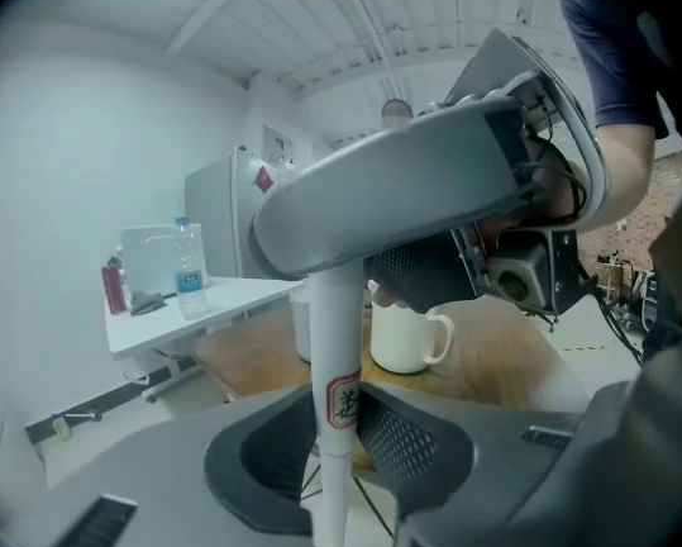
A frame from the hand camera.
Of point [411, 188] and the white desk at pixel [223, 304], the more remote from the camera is the white desk at pixel [223, 304].
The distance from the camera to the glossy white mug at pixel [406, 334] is 8 in.
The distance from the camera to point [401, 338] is 8 in.
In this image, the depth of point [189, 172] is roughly 47 in.
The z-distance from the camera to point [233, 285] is 29 in.
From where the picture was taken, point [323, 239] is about 3 in away.
